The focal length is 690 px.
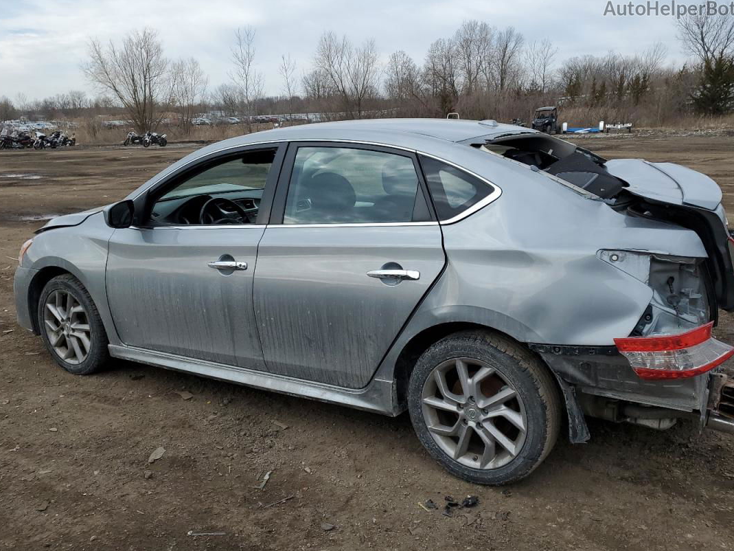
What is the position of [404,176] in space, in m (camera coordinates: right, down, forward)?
(0.19, -0.50, 3.46)

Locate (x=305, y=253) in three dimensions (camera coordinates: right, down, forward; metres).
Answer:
(-0.32, -0.12, 3.59)

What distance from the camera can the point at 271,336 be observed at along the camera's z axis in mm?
3779

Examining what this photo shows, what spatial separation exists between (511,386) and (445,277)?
579 mm

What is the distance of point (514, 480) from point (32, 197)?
1686 centimetres

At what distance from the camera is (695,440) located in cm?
369

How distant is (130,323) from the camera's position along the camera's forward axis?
443 cm

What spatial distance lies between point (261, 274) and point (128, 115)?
67.4 m

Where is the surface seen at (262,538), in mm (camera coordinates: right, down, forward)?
(-458, 1155, 3017)

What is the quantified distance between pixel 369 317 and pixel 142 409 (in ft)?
5.99

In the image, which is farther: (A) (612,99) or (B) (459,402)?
(A) (612,99)

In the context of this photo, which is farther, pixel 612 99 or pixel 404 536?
pixel 612 99

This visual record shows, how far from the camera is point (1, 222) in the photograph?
1287 centimetres

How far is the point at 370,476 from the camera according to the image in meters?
3.49

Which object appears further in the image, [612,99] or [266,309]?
[612,99]

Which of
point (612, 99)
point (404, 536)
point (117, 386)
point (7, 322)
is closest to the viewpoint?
point (404, 536)

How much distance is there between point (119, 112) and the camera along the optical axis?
2688 inches

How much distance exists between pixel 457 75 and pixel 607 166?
63.6 meters

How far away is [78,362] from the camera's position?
15.9 feet

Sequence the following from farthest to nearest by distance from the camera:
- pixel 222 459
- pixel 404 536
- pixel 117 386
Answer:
pixel 117 386 → pixel 222 459 → pixel 404 536

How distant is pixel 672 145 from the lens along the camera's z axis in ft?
99.6

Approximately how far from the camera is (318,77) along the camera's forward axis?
5704 centimetres

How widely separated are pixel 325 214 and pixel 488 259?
0.99 m
